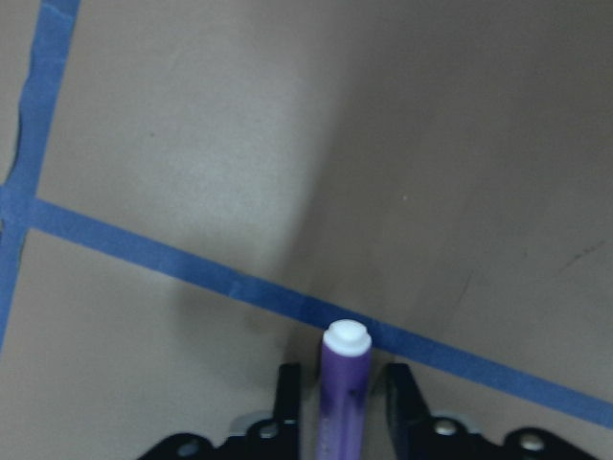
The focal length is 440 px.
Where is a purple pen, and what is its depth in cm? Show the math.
Position in the image: (348, 342)
Edge pixels: (321, 389), (366, 391)
Span in the image = √((366 - 321)² + (391 - 389)²) = 45 px
Physical span ≈ 1.4 cm
Distance from the camera = focal length × physical span / span in the image = 440 × 1.4 / 45 = 13.7 cm
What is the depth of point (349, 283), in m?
0.145
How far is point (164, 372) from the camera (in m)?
0.154
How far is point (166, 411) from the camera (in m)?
0.159
